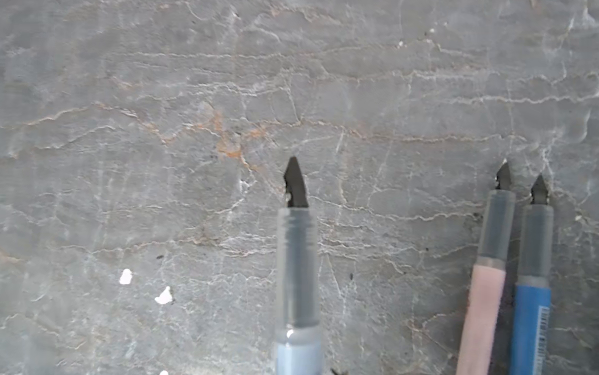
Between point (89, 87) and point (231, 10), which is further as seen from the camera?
point (89, 87)

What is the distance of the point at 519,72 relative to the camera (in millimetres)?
164

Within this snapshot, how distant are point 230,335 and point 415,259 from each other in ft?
0.32

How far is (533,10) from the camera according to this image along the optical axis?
0.17 m

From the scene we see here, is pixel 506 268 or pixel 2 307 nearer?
pixel 506 268

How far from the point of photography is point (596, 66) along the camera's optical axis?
0.15 m

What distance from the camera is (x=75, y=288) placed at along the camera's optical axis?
0.686ft

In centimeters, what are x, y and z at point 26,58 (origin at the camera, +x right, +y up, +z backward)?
(-21.1, 9.2, -27.5)

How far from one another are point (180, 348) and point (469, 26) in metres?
0.21

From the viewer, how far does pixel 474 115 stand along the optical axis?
0.17 meters

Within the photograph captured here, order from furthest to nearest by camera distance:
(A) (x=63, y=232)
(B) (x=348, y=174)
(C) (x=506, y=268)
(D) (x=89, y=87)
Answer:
(D) (x=89, y=87), (A) (x=63, y=232), (B) (x=348, y=174), (C) (x=506, y=268)

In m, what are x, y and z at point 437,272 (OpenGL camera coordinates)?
(0.061, -0.036, -0.153)

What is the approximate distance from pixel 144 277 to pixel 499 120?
19.8cm

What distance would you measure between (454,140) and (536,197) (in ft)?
0.13

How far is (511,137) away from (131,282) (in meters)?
0.21

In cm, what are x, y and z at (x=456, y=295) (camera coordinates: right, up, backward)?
(6.8, -4.4, -14.9)

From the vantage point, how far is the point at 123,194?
0.705 feet

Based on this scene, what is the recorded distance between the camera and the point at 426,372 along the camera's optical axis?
0.14 meters

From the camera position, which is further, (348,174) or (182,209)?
(182,209)

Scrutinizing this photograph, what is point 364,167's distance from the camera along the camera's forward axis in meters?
0.17

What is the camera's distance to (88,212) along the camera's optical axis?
220mm

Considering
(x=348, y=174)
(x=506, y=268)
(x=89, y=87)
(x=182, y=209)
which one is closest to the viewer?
(x=506, y=268)

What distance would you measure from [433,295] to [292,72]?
131 mm
